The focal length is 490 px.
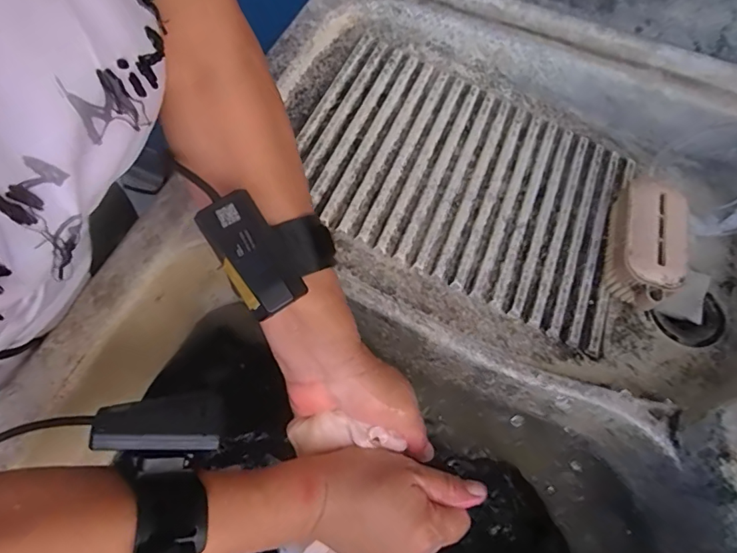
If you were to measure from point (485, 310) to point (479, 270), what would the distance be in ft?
0.130

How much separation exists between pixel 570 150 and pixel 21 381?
1.825 feet

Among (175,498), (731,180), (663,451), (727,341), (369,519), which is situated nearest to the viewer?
(175,498)

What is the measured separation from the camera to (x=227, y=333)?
1.542 feet

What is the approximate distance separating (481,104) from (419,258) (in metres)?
0.215

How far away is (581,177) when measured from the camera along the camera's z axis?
538 millimetres

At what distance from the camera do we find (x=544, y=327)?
1.464ft

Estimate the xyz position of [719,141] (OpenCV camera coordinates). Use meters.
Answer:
(0.366, -0.141, 0.529)

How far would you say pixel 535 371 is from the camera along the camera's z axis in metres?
0.413

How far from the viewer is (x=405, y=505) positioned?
297mm

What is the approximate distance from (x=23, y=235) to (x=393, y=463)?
240 millimetres

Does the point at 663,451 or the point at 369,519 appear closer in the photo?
the point at 369,519

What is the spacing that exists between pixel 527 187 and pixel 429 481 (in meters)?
0.322

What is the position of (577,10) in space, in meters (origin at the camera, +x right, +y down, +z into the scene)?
(0.223, -0.285, 0.533)

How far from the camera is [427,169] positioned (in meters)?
0.492

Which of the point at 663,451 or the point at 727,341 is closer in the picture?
the point at 663,451

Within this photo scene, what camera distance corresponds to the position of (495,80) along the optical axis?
0.570 meters

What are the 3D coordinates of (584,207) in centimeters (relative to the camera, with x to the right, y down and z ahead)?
(22.1, -7.0, 51.2)

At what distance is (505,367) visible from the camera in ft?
1.353

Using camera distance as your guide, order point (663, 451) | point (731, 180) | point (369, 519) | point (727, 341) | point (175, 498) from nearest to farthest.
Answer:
1. point (175, 498)
2. point (369, 519)
3. point (663, 451)
4. point (727, 341)
5. point (731, 180)

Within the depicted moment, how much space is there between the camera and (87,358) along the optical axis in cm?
33.8

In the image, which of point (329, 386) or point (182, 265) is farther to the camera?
point (182, 265)

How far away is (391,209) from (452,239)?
0.208ft
